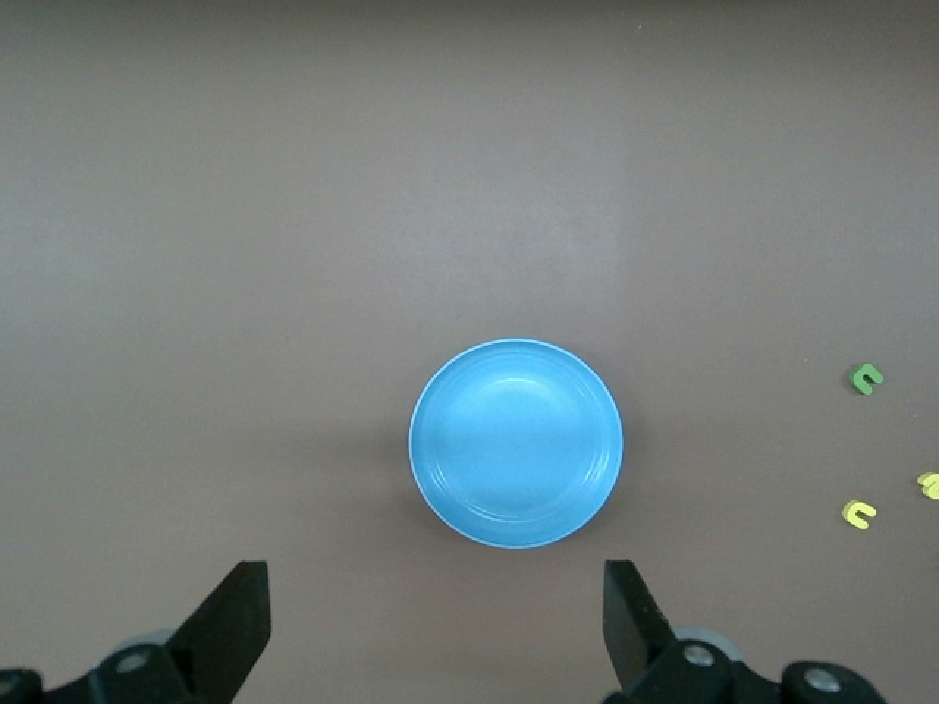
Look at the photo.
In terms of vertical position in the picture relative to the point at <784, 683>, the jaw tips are further up.
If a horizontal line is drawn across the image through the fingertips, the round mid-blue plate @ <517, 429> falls above it.
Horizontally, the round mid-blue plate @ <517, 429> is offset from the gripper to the right.
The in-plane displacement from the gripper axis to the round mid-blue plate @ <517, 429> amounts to 50 millimetres to the right and 38 millimetres down.
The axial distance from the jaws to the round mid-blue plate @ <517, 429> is 374 millimetres.
